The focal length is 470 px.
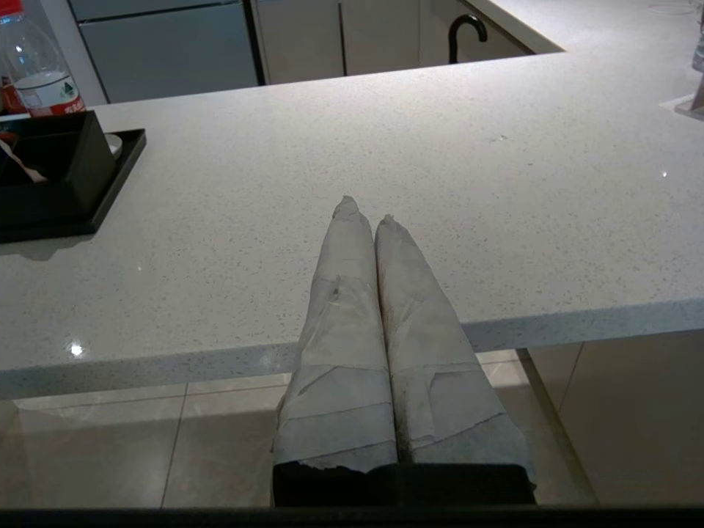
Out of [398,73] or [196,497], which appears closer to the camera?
[398,73]

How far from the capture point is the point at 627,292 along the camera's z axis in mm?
401

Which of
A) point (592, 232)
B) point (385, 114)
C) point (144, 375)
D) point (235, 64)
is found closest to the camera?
point (144, 375)

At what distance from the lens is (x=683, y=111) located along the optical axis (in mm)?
634

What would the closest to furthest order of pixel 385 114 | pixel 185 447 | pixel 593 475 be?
pixel 385 114 → pixel 593 475 → pixel 185 447

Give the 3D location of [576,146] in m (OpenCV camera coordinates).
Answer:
(0.272, -0.142, 0.586)

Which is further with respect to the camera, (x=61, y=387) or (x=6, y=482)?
(x=6, y=482)

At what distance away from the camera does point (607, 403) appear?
969mm

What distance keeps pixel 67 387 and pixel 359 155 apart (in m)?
0.407

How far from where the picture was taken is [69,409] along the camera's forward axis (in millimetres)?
1347

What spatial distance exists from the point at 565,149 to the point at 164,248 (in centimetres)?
47.5

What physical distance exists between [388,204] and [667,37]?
0.717 metres

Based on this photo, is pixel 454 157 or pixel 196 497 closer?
pixel 454 157

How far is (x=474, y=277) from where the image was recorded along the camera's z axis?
0.422 m

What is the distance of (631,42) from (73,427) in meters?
1.594

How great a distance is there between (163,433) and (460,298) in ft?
3.735

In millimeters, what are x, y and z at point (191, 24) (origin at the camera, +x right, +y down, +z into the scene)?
(-602, -901, 1768)

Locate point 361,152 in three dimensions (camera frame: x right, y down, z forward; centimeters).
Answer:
(1.3, -14.0, 60.7)

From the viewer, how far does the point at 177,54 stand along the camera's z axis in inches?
71.80

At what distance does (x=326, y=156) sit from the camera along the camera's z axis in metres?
0.607

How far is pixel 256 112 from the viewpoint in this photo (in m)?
0.733

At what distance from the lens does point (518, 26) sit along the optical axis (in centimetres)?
102.2

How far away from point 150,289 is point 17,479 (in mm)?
1157
